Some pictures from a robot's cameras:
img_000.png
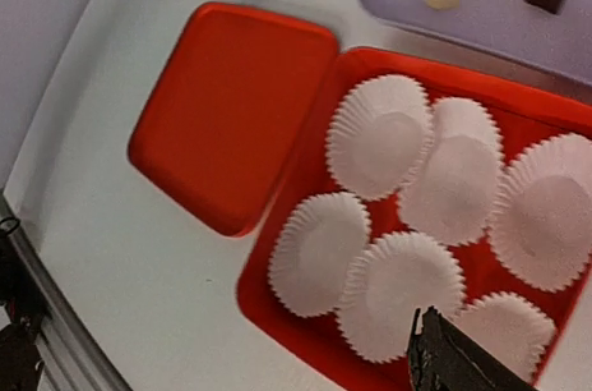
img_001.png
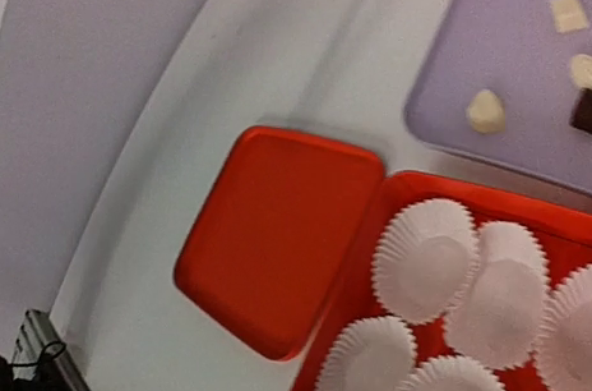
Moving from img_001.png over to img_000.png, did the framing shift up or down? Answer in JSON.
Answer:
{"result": "down"}
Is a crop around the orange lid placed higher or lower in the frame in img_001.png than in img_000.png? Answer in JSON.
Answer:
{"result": "lower"}
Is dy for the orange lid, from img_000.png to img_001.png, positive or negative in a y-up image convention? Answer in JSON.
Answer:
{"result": "negative"}
